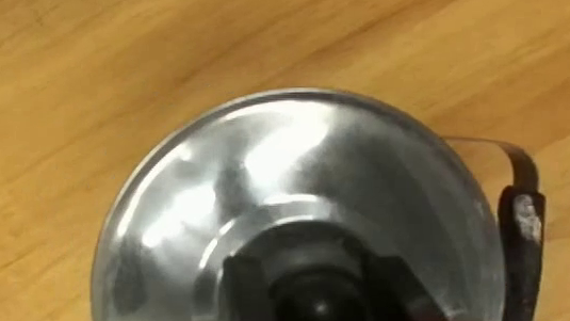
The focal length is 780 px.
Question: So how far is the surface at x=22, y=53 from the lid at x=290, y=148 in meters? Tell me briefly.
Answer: Straight-line distance, the surface at x=22, y=53 to the lid at x=290, y=148: 0.174 metres.

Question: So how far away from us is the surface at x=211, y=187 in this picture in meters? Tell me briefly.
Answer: From the lens, the surface at x=211, y=187 is about 0.179 metres away.

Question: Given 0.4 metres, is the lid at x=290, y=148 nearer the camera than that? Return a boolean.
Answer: True

